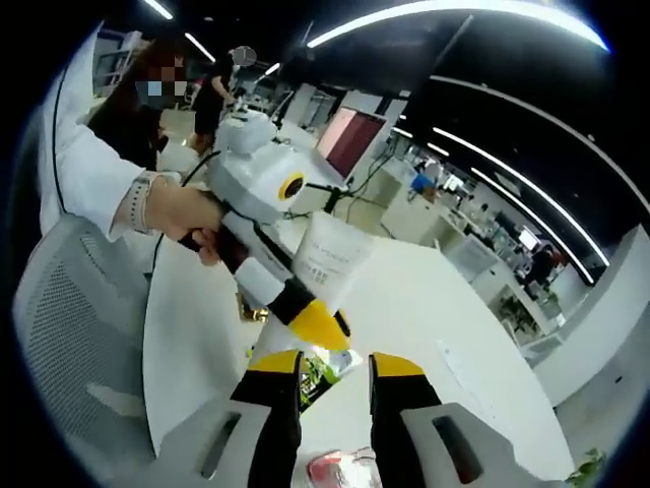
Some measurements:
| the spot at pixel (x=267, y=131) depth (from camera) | 13.9cm. |
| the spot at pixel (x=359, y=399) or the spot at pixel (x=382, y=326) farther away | The spot at pixel (x=382, y=326). |
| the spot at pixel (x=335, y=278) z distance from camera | 16.7cm. |
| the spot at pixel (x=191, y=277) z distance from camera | 30.6cm. |
